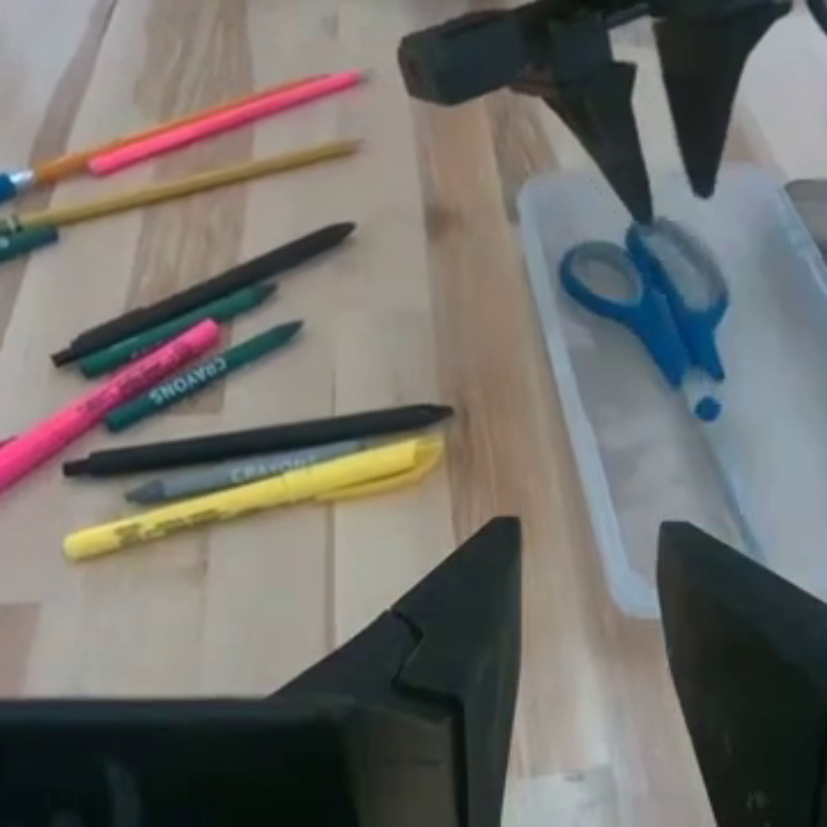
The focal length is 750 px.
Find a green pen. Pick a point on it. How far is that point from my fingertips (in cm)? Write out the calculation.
Where the fingertips would meet: pixel (596, 546), depth: about 10.9 cm
Green pen: pixel (272, 341), depth: about 31.8 cm
Forward = object depth - fingertip depth = 31.8 - 10.9 = 20.9 cm
Right of the fingertips: about -11.8 cm
Down from the fingertips: about -5.2 cm
Straight-line distance = sqrt(forward^2 + right^2 + down^2) = sqrt(20.9^2 + (-11.8)^2 + (-5.2)^2) = 24.6 cm
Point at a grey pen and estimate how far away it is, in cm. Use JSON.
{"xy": [251, 469], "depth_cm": 28.3}
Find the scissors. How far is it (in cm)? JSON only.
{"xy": [648, 286], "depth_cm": 35.1}
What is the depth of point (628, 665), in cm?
26.1
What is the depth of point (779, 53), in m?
0.532
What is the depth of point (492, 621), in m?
0.074
